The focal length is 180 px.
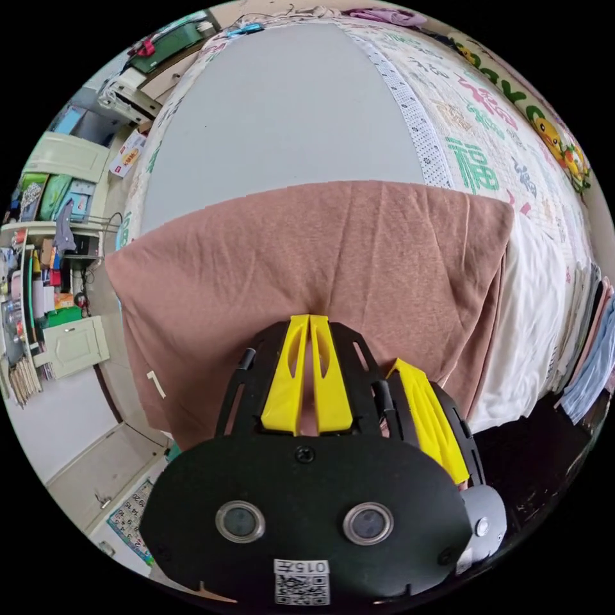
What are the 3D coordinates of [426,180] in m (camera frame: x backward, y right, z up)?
(-0.139, 0.128, 0.147)

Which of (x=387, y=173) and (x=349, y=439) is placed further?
(x=387, y=173)

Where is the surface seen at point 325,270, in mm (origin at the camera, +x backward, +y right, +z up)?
(-144, 13, 35)

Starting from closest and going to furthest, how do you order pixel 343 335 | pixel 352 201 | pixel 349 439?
1. pixel 349 439
2. pixel 343 335
3. pixel 352 201

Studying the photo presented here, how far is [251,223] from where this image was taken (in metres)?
0.14

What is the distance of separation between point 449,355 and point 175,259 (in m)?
0.32

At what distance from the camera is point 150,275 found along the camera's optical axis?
16.3cm

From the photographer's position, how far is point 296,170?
5.51 inches

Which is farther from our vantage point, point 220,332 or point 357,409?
point 220,332

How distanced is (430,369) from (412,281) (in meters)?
0.09

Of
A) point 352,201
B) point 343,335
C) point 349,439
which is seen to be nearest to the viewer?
point 349,439

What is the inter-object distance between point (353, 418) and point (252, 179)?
0.21m

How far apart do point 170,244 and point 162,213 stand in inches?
2.70

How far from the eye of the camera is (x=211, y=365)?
16.7cm

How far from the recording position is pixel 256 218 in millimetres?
144

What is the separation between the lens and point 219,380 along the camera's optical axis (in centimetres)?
16.8

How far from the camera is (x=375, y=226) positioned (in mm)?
138

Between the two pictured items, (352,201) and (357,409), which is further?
(352,201)

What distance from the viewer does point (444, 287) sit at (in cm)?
14.1

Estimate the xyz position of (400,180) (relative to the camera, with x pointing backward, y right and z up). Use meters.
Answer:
(-0.142, 0.094, 0.138)

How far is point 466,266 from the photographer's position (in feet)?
0.44

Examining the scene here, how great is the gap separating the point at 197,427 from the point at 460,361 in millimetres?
352

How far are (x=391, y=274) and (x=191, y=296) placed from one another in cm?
19.2
